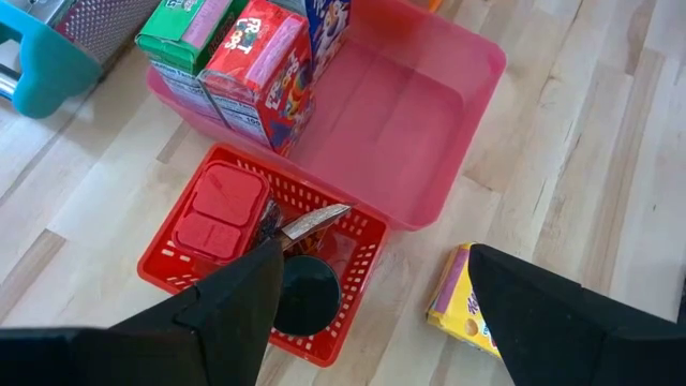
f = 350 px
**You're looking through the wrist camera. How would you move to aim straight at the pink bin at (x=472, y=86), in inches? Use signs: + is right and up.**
(4.5, 1.6)

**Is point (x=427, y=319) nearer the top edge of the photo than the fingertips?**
no

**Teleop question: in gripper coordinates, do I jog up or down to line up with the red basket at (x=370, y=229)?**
down

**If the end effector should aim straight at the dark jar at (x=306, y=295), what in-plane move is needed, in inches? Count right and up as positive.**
(-1.3, -2.3)

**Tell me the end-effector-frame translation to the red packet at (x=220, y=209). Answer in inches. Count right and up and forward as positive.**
(-3.6, -1.2, 4.4)

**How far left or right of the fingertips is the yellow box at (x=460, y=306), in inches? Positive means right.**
3.0

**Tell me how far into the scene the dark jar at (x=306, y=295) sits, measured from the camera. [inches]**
7.4

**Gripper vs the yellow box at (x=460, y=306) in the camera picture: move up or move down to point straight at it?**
down

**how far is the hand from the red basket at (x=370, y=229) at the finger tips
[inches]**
6.6

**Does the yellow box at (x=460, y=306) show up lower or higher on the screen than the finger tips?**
lower

